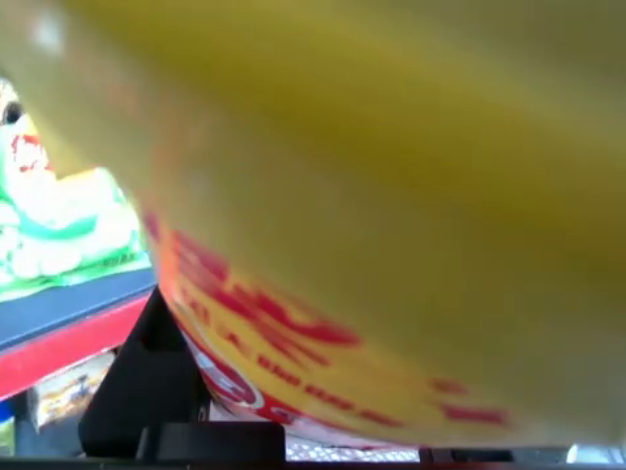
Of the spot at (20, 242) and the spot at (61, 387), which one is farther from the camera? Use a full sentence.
Measured from the camera, the farther of the spot at (61, 387) and the spot at (20, 242) is the spot at (61, 387).

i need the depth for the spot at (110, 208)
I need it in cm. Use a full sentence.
The distance from the camera to the spot at (110, 208) comes out to 39.3 cm.

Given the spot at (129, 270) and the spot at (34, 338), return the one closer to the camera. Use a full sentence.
Between the spot at (129, 270) and the spot at (34, 338), the lens is nearest to the spot at (34, 338).

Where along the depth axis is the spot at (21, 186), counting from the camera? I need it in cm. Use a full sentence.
The distance between the lens and the spot at (21, 186) is 33.5 cm.

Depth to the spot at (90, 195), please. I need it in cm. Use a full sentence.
The distance between the lens and the spot at (90, 195) is 37.5 cm.

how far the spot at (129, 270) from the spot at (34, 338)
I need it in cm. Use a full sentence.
Between the spot at (129, 270) and the spot at (34, 338), the distance is 11.5 cm.

